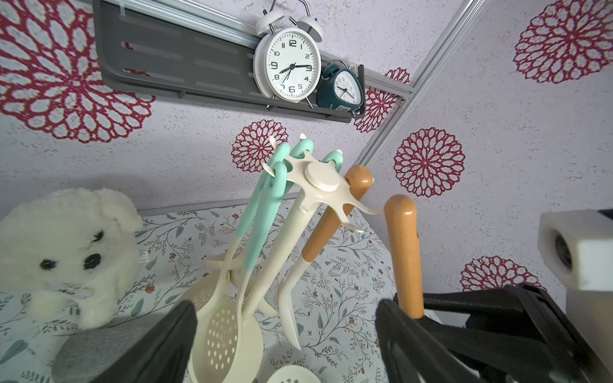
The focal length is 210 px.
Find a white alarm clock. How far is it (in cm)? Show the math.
Location: (286, 56)
Endpoints: (254, 53), (320, 59)
Apparent span = √((320 - 254)² + (59 - 53)²) = 66 px
Real span ≈ 11.0 cm
Depth = focal length × real span / apparent span = 210 × 11.0 / 66 = 35.0 cm
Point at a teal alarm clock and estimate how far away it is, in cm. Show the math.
Location: (339, 93)
Endpoints: (338, 109), (345, 68)
Apparent span = √((345 - 338)² + (109 - 68)²) = 42 px
Real span ≈ 8.8 cm
Depth = focal length × real span / apparent span = 210 × 8.8 / 42 = 44.0 cm
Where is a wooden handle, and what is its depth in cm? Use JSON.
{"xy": [401, 209], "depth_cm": 13.2}
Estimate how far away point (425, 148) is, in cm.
69.1
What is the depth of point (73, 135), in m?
0.373
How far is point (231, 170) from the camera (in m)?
0.590
